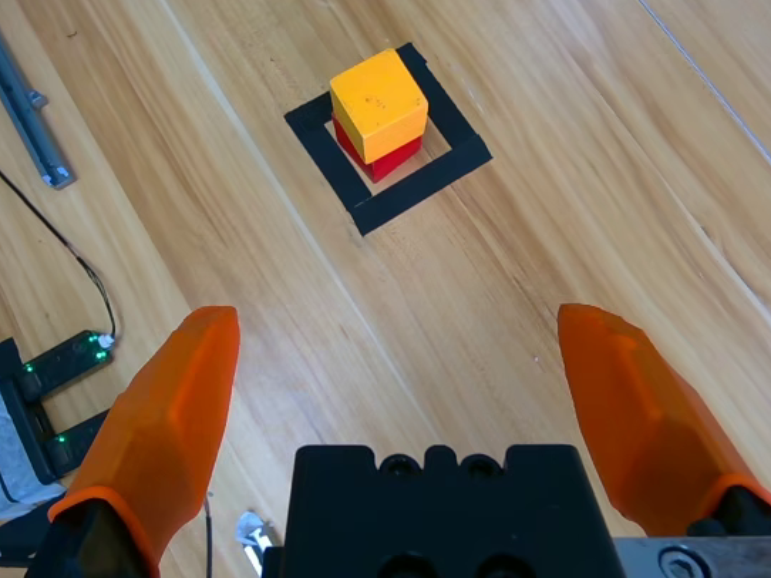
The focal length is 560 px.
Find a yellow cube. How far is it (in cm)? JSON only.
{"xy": [379, 100], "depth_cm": 29.6}
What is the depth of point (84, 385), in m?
0.353
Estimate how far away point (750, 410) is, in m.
0.341
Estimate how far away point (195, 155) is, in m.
0.378
